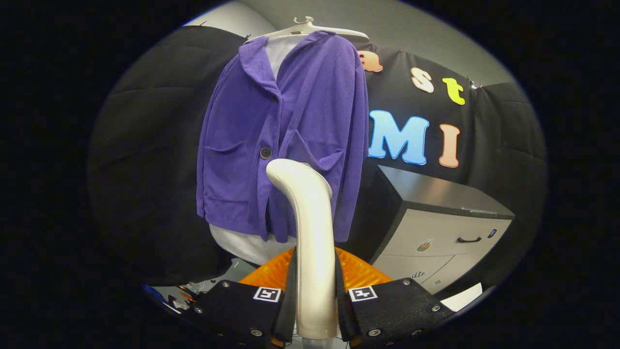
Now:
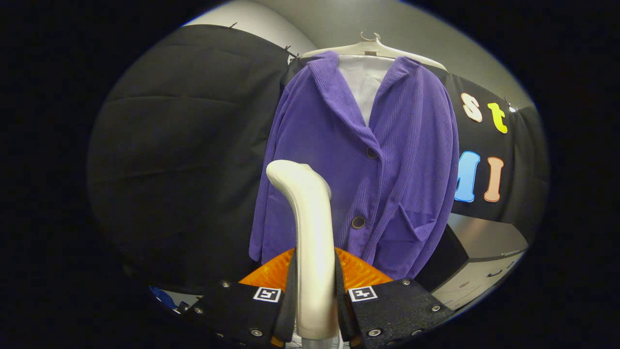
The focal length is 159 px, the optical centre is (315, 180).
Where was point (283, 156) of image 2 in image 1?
[216, 115]
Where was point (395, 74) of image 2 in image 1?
[302, 43]
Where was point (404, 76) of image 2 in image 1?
[311, 43]
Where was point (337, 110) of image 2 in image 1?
[250, 74]
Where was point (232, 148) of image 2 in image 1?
[189, 127]
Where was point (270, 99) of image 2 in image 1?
hidden
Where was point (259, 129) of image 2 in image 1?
hidden
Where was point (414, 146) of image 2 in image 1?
[309, 88]
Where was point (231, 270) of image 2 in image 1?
[200, 249]
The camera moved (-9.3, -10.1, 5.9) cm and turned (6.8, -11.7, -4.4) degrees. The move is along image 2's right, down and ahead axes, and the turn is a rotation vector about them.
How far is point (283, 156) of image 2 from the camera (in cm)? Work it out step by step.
Match in image 1: (216, 115)
Lens distortion: too large to triangulate
Estimated depth ≈ 29.5 cm
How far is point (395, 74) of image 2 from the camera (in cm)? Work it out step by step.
Match in image 1: (302, 43)
Lens distortion: too large to triangulate
Estimated depth ≈ 19.1 cm
